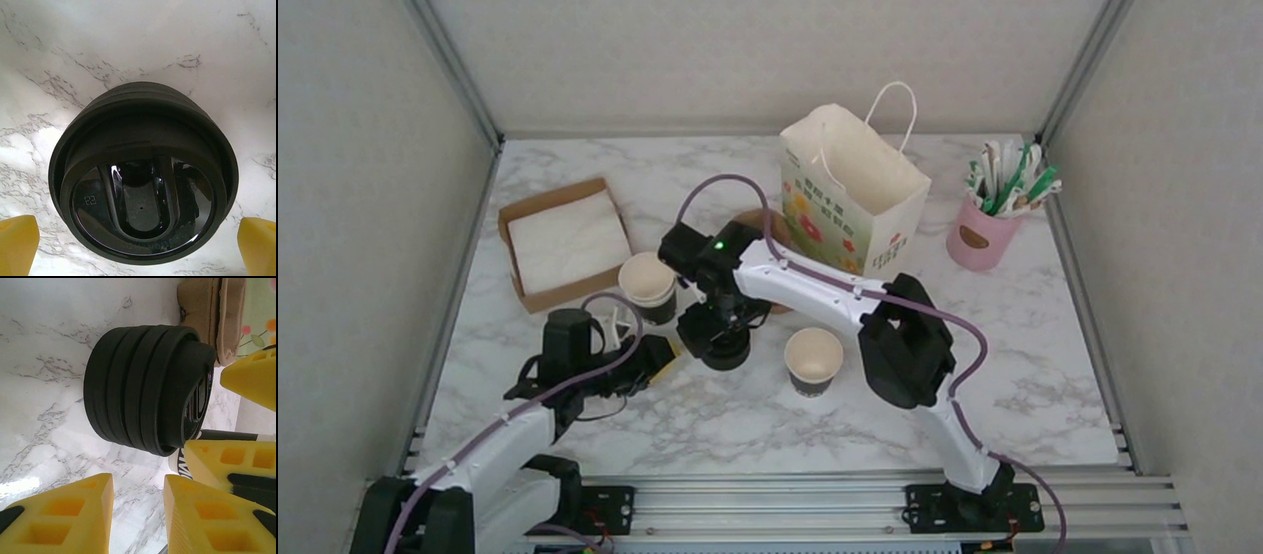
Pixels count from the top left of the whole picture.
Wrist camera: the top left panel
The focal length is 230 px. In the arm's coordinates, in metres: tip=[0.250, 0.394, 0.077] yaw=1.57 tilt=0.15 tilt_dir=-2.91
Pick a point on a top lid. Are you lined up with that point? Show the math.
Top lid: pixel (143, 201)
Spot straight below the gripper: (138, 223)
Gap right in the image ~ 0.002 m
Gap up in the image ~ 0.011 m
Image right, in the arm's axes = (cos(yaw), sin(yaw)) = (cos(1.57), sin(1.57)) = (0.001, 1.000)
Image up, in the arm's axes = (-sin(yaw), cos(yaw)) = (-1.000, 0.001)
Move = gap right * image right + gap up * image up = 0.002 * (0.001, 1.000) + 0.011 * (-1.000, 0.001) = (-0.011, 0.002) m
Goal = tip + move = (0.250, 0.394) + (-0.011, 0.002) = (0.239, 0.396) m
Distance to move = sqrt((-0.011)**2 + 0.002**2) = 0.011 m
Lined up (within 0.02 m)? 0.011 < 0.02, so yes
